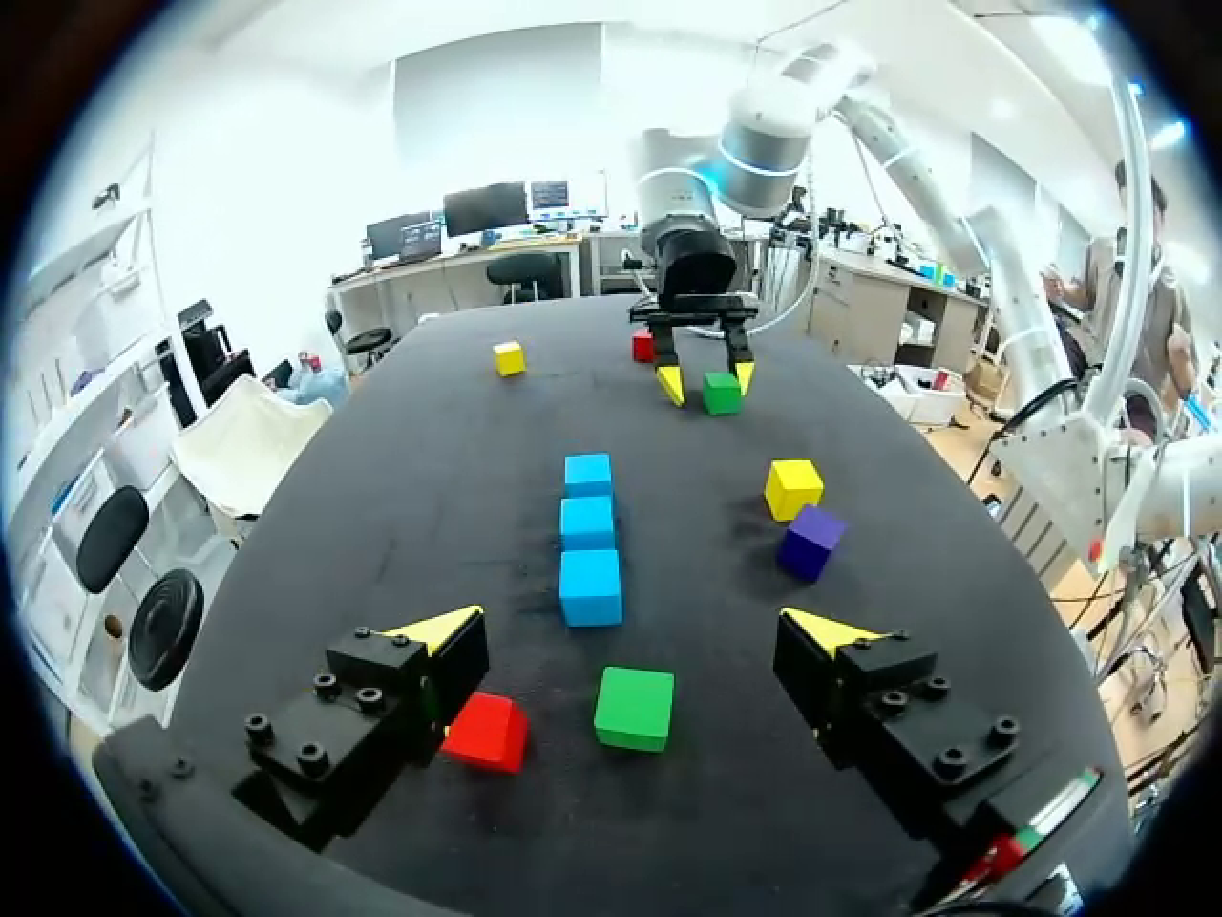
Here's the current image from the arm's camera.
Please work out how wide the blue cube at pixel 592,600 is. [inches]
1 inch

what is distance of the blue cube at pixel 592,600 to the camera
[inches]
8 inches

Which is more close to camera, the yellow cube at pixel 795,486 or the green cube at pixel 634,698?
the green cube

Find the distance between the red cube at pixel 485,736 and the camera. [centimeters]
13 centimeters

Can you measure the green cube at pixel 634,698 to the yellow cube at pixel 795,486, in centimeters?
17 centimeters

